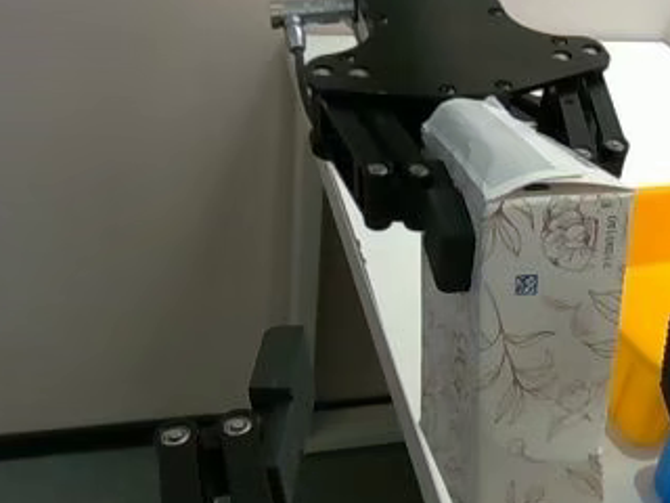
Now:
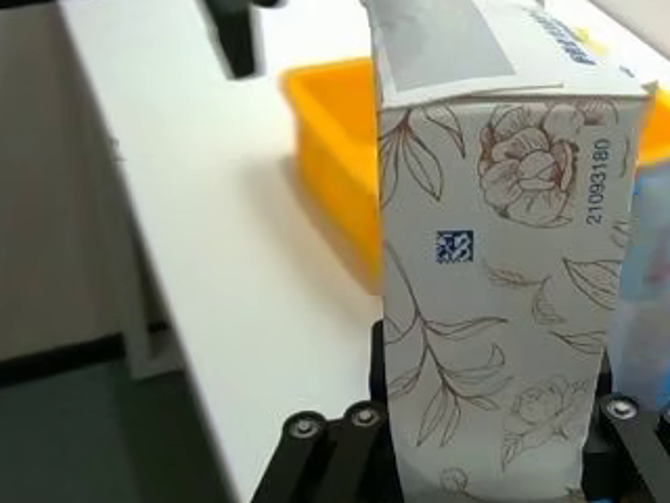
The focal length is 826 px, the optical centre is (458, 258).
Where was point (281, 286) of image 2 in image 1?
hidden
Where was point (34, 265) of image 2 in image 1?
[220, 335]
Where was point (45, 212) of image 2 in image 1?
[239, 288]
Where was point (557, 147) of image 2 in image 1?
moved
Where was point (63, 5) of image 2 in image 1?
hidden
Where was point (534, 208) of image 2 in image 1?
moved
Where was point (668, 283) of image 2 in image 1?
out of view
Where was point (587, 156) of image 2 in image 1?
moved
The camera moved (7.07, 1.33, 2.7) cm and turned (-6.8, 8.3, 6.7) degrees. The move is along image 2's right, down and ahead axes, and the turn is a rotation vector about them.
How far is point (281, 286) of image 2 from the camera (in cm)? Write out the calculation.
In image 1: hidden, so can't triangulate
Depth ≈ 50.4 cm
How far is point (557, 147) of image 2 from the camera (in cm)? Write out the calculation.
In image 1: it moved, so can't triangulate
Depth ≈ 11.3 cm
